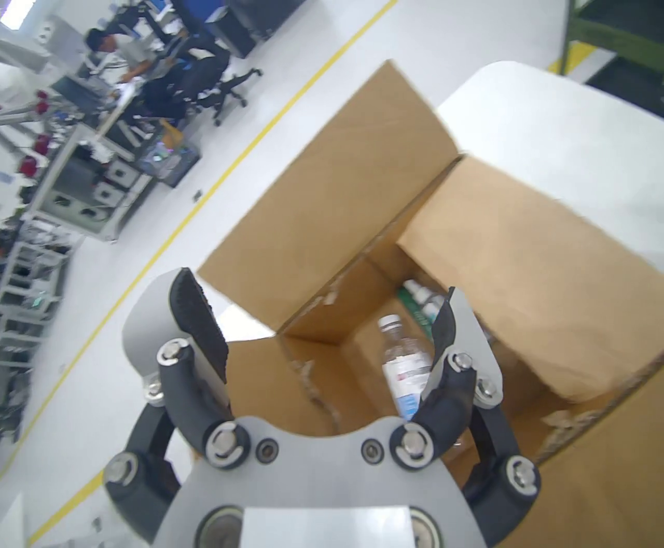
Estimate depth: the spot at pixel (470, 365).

around 3.2 in

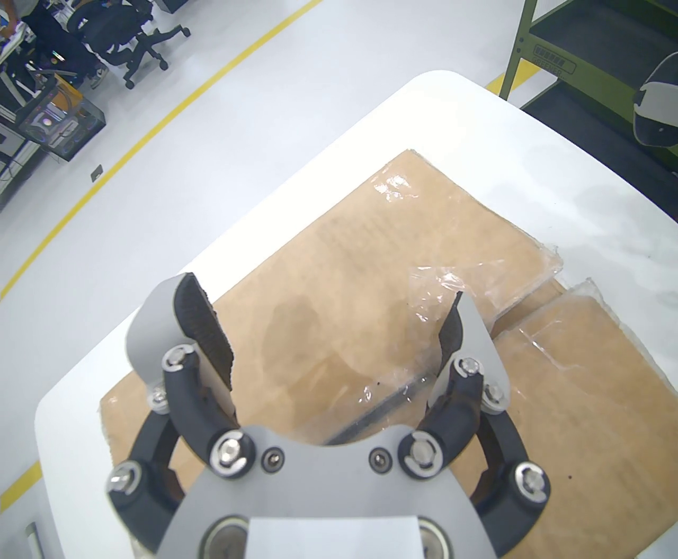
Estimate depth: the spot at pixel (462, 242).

around 5.8 in

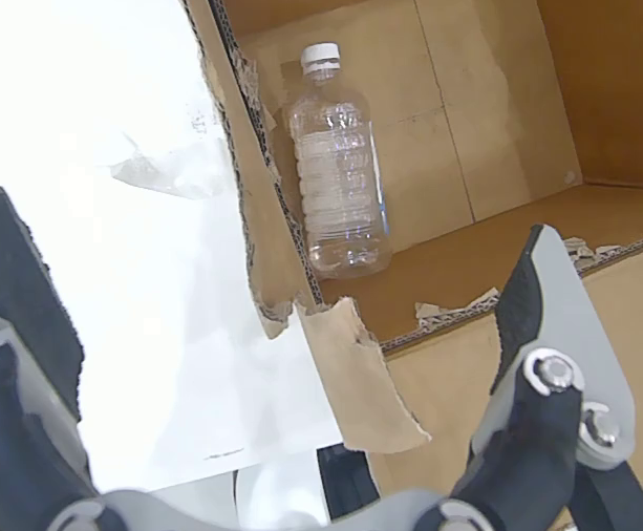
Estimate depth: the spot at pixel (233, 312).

around 17.5 in

